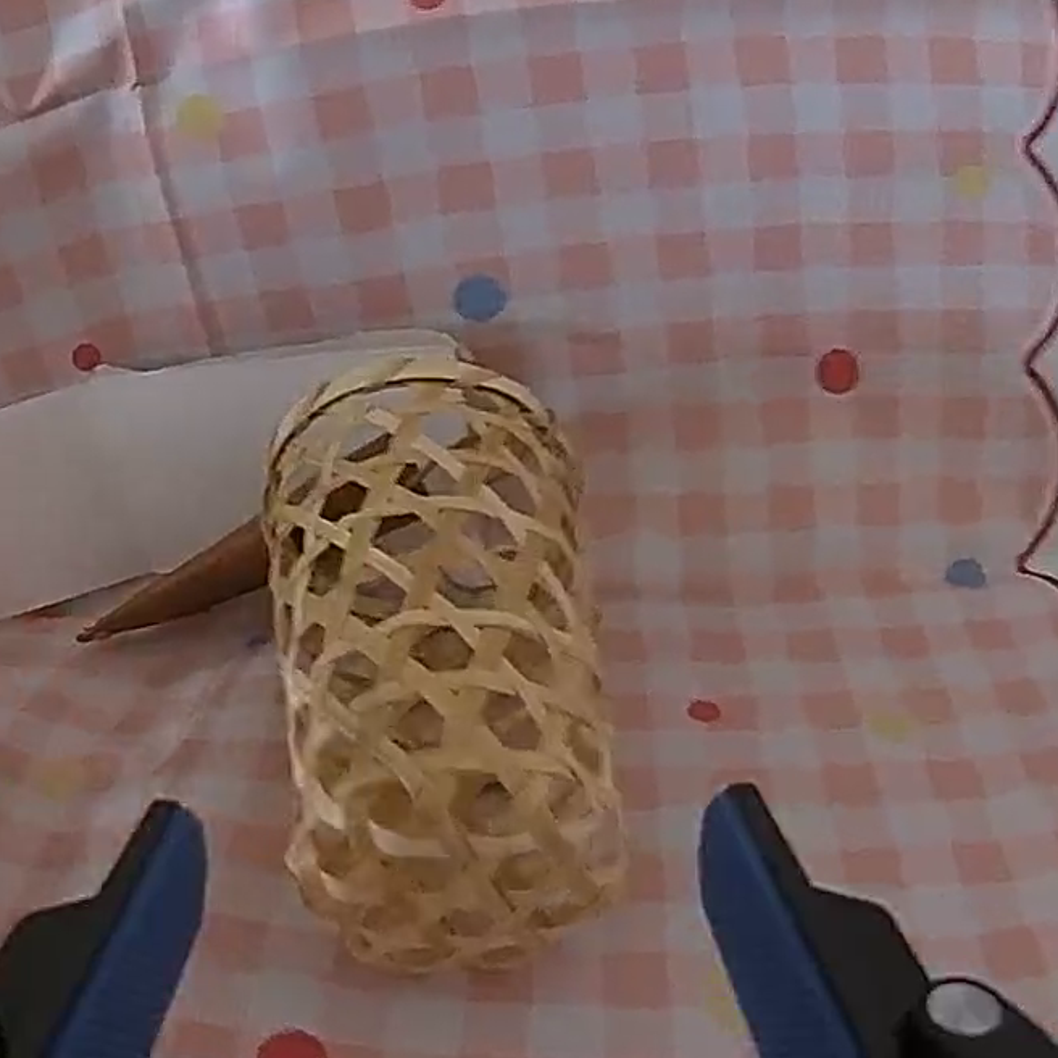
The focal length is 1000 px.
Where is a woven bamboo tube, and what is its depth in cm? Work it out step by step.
Location: (418, 510)
Opposite edges: (282, 676), (596, 653)
Apparent size = √((596 − 282)² + (676 − 653)²) = 315 px
Actual size ≈ 6.6 cm
Distance from the camera = focal length × actual size ÷ apparent size = 1000 × 6.6 ÷ 315 = 21.0 cm
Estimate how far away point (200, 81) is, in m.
0.254
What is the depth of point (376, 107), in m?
0.258
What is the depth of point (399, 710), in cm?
18.3
